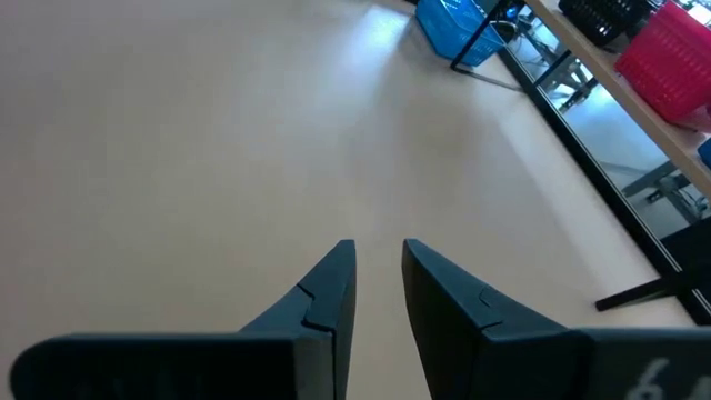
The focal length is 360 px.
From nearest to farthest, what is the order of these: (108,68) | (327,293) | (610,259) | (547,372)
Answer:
(547,372) → (327,293) → (108,68) → (610,259)

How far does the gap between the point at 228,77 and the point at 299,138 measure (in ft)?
0.283

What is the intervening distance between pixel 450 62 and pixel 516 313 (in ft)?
1.903

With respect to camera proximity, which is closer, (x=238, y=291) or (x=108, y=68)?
(x=238, y=291)

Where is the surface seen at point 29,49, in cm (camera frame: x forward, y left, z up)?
(25.0, 22.9, 10.6)

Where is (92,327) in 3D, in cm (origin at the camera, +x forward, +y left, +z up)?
(17.5, 12.9, -6.2)

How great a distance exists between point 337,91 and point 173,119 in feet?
0.577

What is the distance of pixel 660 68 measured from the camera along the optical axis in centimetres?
36.2

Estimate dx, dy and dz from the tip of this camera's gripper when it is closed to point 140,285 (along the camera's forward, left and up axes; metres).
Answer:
(0.086, 0.128, -0.027)

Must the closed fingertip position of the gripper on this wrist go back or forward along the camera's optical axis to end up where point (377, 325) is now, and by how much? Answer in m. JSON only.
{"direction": "forward", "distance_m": 0.138}

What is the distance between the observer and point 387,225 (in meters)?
0.308

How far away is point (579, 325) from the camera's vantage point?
347 mm

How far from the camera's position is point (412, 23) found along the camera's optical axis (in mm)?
603

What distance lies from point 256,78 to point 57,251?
0.722ft

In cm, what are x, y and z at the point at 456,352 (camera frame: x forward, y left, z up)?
(7.0, -1.9, -2.9)

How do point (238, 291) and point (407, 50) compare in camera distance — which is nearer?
point (238, 291)

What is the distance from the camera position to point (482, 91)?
0.574 metres

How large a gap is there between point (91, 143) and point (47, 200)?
4.8cm

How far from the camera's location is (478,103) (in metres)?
0.537

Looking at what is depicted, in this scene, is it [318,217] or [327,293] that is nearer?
[327,293]

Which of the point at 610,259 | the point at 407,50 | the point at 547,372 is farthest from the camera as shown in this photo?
the point at 407,50

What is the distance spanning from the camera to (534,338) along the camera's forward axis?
48 mm

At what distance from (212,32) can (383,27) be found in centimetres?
28.1

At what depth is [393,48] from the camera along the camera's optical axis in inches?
20.28

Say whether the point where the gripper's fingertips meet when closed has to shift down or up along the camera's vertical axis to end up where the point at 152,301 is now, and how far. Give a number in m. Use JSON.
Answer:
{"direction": "down", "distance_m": 0.036}

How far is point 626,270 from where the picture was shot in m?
0.453

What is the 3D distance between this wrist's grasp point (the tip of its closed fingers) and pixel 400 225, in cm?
20.8
